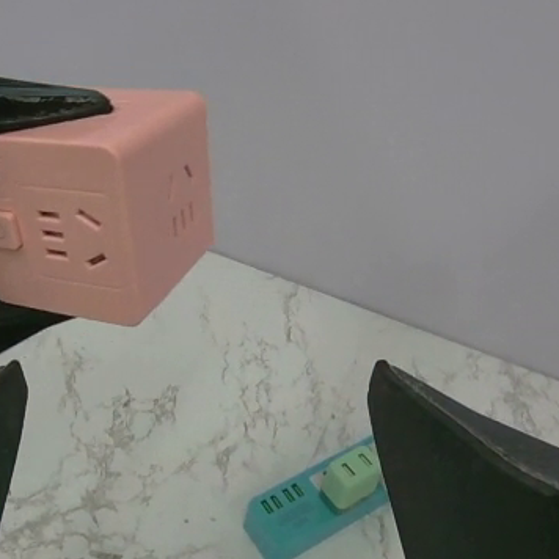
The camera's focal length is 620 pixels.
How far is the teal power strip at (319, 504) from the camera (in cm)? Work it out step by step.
True size ≈ 5.4 cm
Edges: (302, 472), (335, 533)
Size in the image = √((335 - 302)² + (533 - 472)²) = 69 px
Depth = focal length × true size / size in the image = 620 × 5.4 / 69 = 48.5 cm
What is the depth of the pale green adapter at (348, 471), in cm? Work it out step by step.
True size ≈ 3.7 cm
Edges: (338, 457), (366, 495)
Size in the image = √((366 - 338)² + (495 - 457)²) = 47 px
Depth = focal length × true size / size in the image = 620 × 3.7 / 47 = 48.8 cm
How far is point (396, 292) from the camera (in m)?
0.709
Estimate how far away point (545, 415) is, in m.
0.630
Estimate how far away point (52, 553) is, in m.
0.489
